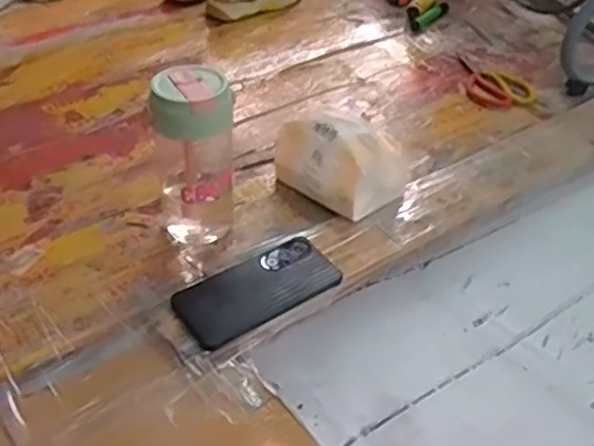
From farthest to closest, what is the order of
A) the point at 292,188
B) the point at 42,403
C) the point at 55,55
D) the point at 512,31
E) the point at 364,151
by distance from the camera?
the point at 512,31 → the point at 55,55 → the point at 292,188 → the point at 364,151 → the point at 42,403

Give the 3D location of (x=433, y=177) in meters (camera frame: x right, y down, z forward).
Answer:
(0.173, -0.057, 0.825)

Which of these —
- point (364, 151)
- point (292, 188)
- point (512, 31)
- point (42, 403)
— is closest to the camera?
point (42, 403)

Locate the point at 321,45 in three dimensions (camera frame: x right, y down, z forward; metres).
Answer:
(0.042, -0.310, 1.147)

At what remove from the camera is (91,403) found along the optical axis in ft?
1.857

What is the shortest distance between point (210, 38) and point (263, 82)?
19.5 cm

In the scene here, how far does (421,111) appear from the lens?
0.975 m

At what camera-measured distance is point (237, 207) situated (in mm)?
778

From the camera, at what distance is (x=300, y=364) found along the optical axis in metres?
0.652

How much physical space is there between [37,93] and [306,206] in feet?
1.641

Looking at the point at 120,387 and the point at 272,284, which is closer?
the point at 120,387

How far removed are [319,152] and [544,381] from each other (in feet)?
1.152

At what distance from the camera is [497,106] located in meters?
0.988

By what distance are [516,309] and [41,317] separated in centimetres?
51.4

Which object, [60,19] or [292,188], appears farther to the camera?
[60,19]

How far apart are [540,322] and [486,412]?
0.145 meters

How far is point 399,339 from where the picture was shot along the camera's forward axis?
685 millimetres

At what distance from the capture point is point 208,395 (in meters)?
0.580

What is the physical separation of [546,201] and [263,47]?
557mm

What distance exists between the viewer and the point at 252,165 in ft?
2.805

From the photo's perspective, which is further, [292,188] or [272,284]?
[292,188]

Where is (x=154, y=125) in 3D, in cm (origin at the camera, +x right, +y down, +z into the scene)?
(-14.5, -9.8, 65.4)

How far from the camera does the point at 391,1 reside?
50.85 inches
